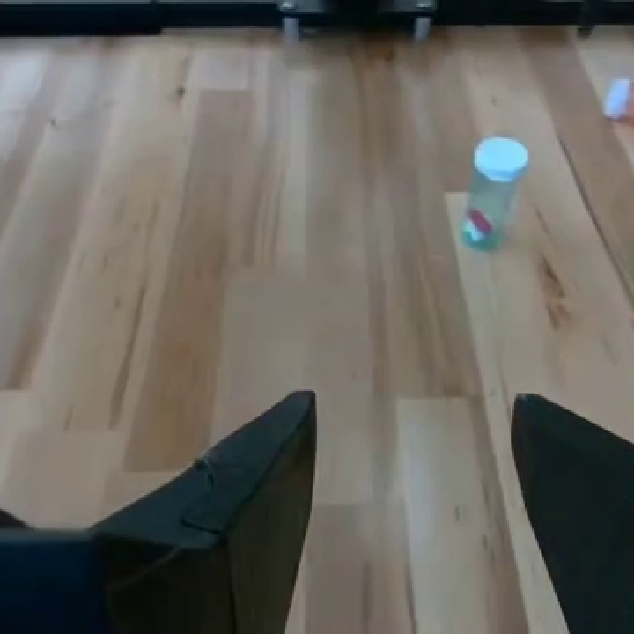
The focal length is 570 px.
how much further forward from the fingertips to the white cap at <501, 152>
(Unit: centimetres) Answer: 20.8 cm.
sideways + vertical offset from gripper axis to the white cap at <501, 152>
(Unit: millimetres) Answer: Move 54 mm right and 37 mm up.
